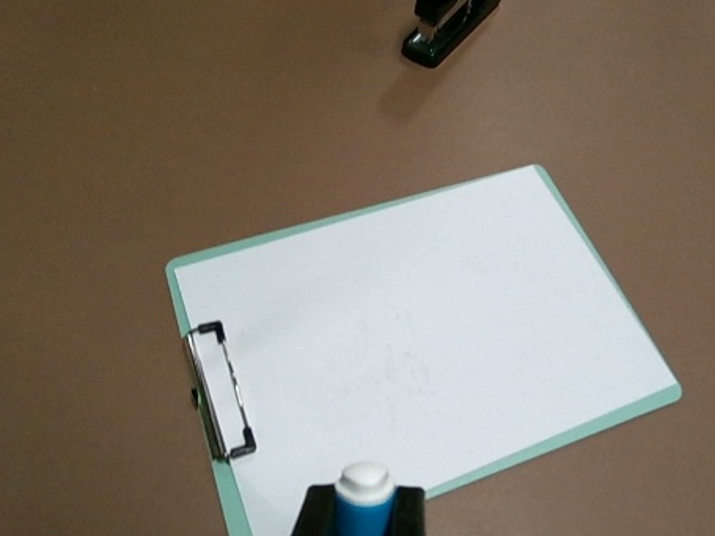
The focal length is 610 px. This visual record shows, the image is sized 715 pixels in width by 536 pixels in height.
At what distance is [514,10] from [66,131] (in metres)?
0.436

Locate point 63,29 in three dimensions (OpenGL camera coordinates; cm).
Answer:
(-26.7, 21.8, -59.2)

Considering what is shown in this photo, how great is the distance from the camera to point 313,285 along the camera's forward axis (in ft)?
1.445

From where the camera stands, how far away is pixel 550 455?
1.224 feet

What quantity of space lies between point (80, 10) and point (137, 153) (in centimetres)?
19.6

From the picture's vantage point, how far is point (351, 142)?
519 mm

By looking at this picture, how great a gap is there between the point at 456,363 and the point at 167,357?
0.633 ft

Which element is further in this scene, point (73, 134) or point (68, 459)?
point (73, 134)

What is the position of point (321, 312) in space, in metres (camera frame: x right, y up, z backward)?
(-0.024, -0.031, -0.428)

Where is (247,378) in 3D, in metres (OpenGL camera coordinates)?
(-0.071, -0.072, -0.400)

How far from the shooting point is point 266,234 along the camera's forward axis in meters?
0.465

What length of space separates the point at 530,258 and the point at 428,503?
199 millimetres

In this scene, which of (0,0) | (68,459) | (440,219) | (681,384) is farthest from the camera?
(0,0)

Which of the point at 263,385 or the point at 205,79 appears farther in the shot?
the point at 205,79

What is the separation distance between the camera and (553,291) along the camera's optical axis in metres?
0.438

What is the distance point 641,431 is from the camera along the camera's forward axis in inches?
15.01

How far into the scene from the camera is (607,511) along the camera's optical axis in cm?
35.3

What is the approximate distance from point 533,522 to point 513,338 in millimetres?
124

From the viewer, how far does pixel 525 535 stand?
0.347 m

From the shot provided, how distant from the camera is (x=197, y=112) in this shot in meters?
0.536

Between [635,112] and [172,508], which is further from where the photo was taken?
[635,112]

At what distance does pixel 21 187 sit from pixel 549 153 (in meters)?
0.423

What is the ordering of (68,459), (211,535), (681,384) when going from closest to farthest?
(211,535) → (68,459) → (681,384)
